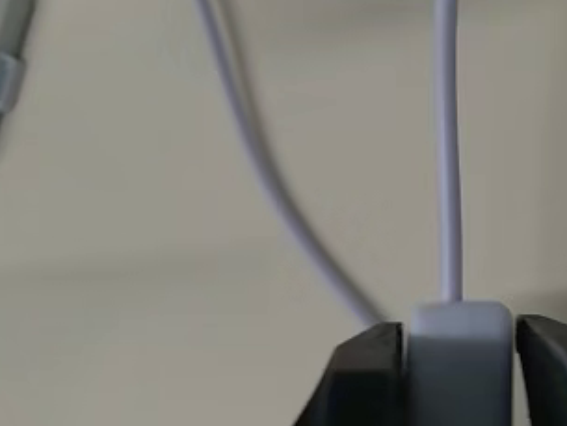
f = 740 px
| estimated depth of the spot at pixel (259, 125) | 7.5 in |
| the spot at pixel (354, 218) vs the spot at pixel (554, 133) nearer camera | the spot at pixel (554, 133) |
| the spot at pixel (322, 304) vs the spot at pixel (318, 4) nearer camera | the spot at pixel (322, 304) |
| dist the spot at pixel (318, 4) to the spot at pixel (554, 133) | 3.2 in |
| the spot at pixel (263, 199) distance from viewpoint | 7.2 in |
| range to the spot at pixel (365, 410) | 2.8 in |
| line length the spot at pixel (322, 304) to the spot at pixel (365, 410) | 3.5 in |
